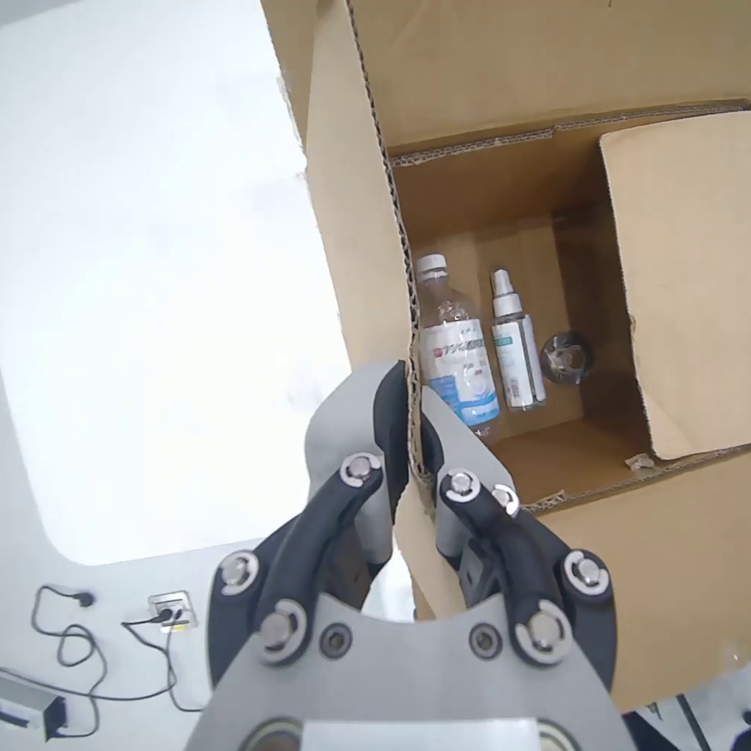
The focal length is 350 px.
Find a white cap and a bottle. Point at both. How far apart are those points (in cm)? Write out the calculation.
White cap: pixel (505, 298), depth ~ 34.6 cm
Bottle: pixel (514, 341), depth ~ 34.3 cm
Gap across the image ~ 4.3 cm
Depth gap = 34.6 - 34.3 = 0.3 cm
Straight-line distance = sqrt(gap across the image**2 + depth gap**2) = sqrt(4.3**2 + 0.3**2) = 4.3 cm
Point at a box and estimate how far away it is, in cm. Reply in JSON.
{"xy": [590, 149], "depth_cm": 23.5}
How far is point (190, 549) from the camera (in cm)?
35.8
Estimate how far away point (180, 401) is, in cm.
34.2
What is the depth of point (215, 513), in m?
0.354
